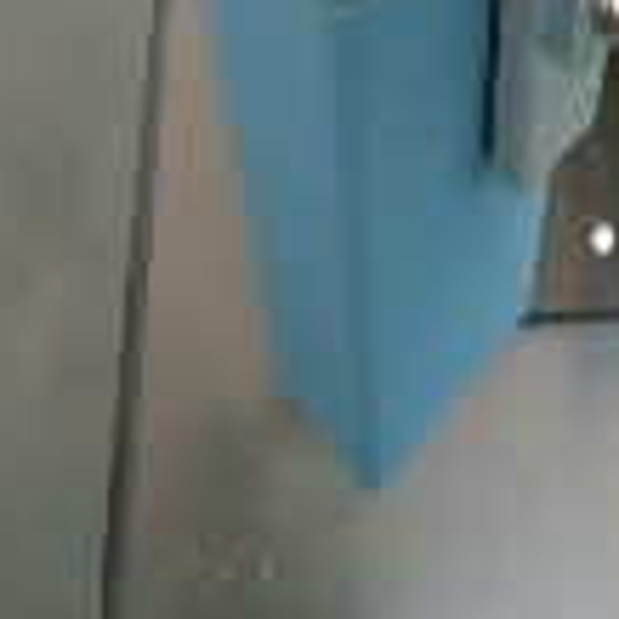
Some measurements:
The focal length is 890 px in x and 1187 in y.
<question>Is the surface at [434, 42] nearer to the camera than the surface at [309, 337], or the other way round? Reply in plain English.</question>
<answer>The surface at [434, 42] is nearer.</answer>
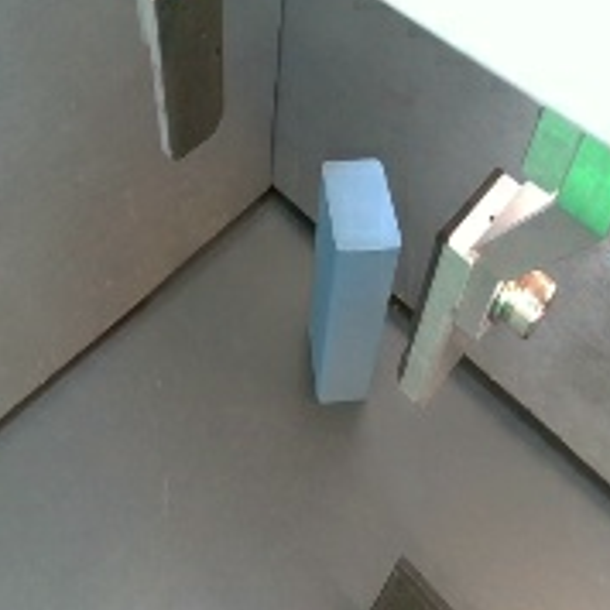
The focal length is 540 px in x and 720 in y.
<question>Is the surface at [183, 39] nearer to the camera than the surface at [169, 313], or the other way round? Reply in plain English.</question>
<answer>The surface at [183, 39] is nearer.</answer>
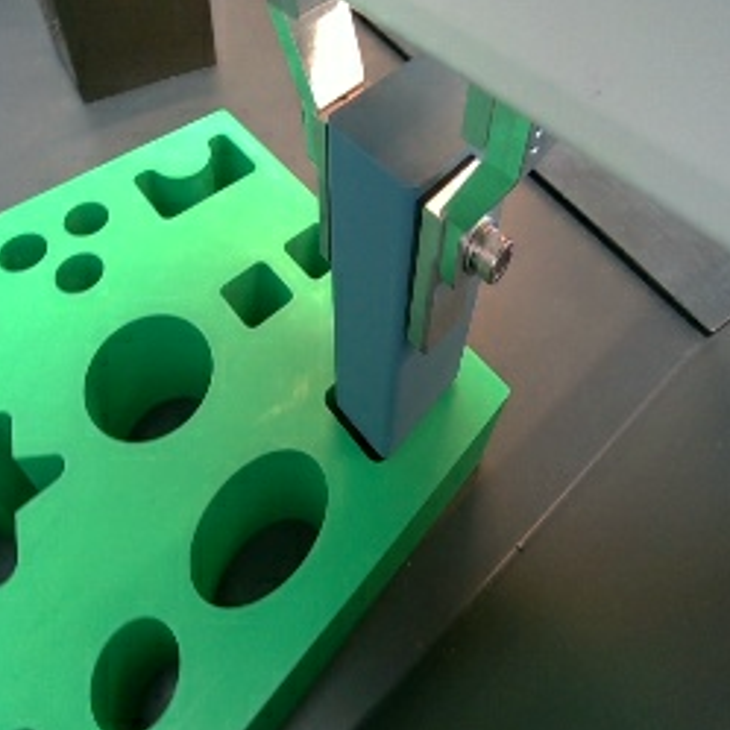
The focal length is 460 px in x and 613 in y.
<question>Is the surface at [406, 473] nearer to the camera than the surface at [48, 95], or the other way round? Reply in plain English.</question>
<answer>The surface at [406, 473] is nearer.</answer>
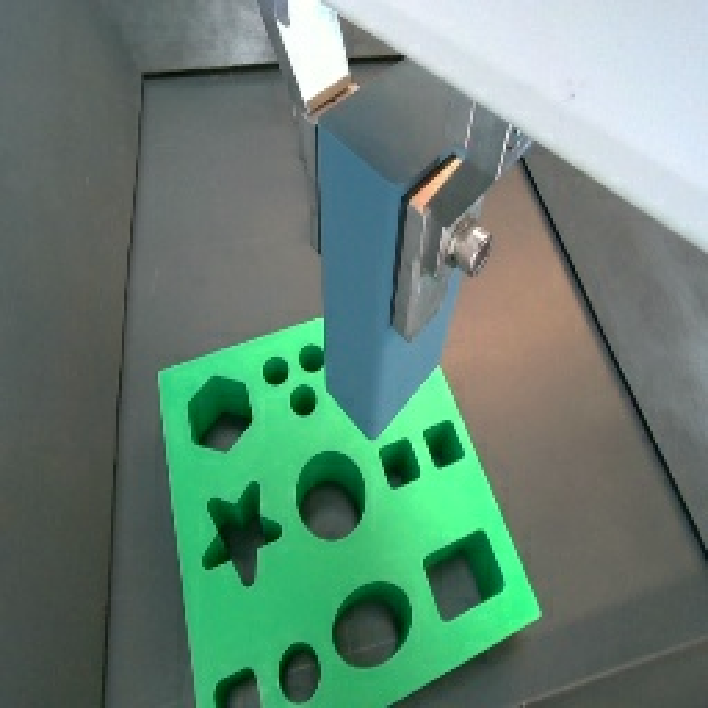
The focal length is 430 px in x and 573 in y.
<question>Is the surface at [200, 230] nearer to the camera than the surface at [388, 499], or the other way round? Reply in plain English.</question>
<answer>The surface at [388, 499] is nearer.</answer>
